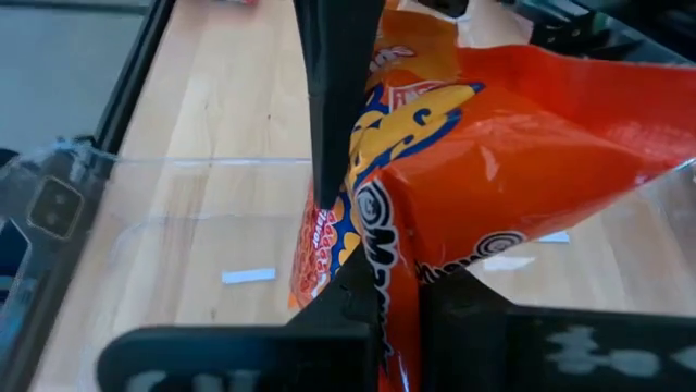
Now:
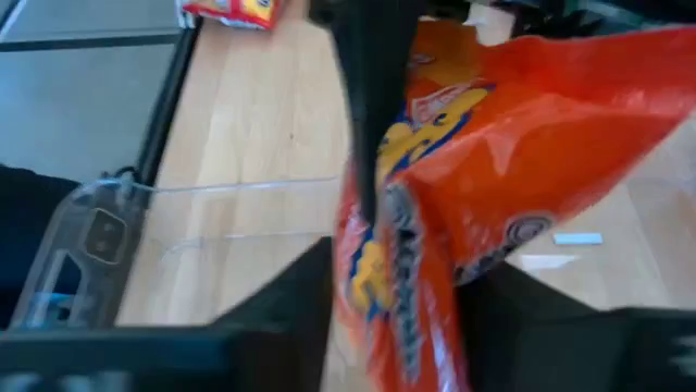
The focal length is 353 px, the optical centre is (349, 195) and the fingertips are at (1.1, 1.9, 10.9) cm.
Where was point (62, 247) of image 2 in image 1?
[5, 215]
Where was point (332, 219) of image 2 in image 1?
[303, 208]
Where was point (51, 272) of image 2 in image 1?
out of view
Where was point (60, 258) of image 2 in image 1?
[0, 228]
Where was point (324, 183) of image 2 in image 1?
[304, 164]
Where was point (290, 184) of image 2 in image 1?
[266, 164]
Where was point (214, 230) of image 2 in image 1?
[181, 209]
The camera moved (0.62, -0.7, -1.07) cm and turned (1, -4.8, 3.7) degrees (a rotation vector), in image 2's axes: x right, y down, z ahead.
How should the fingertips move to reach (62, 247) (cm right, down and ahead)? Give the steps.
In image 1: (5, 215)
Lens distortion: small
Without the rotation = (5, 215) rotated by (-1, 4.8, -3.7) degrees = (60, 239)
Parallax in y = 239 - 247 = -8 px, too small to triangulate
Depth by eye: about 25.8 cm
Right of the camera: about -21.3 cm
Down from the camera: about 3.9 cm
Offset = (right, down, depth) - fingertips = (-21.3, 3.9, 25.8) - (1.1, 1.9, 10.9) = (-22.4, 2.0, 14.9) cm
Is that point where the fingertips would close? no
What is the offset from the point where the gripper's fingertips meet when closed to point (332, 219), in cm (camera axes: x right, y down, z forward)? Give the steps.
In image 1: (303, 208)
Lens distortion: small
Without the rotation = (303, 208) rotated by (-1, 4.8, -3.7) degrees = (334, 216)
Parallax in y = 216 - 219 = -3 px, too small to triangulate
Depth by eye: about 33.5 cm
Right of the camera = (x - centre x) * depth / focal length = (332 - 349) * 33.5 / 353 = -1.6 cm
Down from the camera = (y - centre y) * depth / focal length = (219 - 195) * 33.5 / 353 = 2.3 cm
Offset = (right, down, depth) - fingertips = (-1.6, 2.3, 33.5) - (1.1, 1.9, 10.9) = (-2.7, 0.4, 22.6) cm
Is that point where the fingertips would close? no
